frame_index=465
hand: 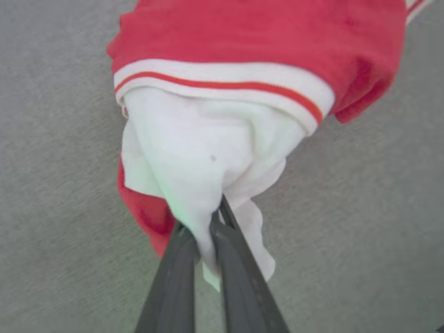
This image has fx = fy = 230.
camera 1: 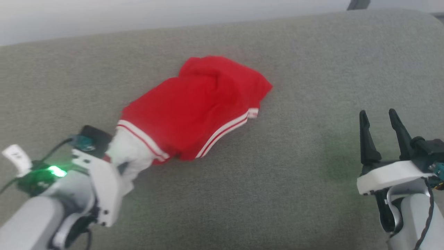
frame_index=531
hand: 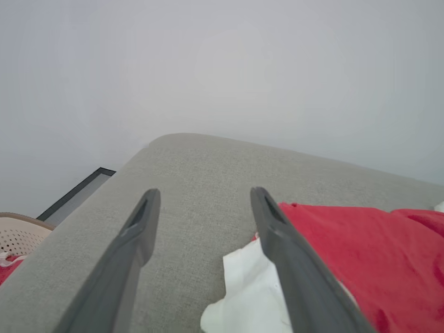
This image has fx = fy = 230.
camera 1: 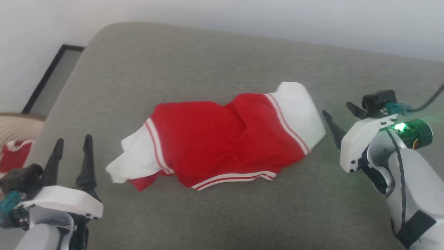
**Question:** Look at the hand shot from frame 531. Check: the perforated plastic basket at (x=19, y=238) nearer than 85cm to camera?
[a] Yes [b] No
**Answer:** [a]

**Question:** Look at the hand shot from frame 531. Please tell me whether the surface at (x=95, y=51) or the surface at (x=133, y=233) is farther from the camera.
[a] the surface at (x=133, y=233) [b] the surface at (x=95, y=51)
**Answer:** [b]

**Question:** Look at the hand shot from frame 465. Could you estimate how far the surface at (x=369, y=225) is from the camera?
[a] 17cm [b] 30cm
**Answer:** [a]

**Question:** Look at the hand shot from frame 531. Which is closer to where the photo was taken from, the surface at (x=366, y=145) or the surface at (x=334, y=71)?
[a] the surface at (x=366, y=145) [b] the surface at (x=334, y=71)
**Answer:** [b]

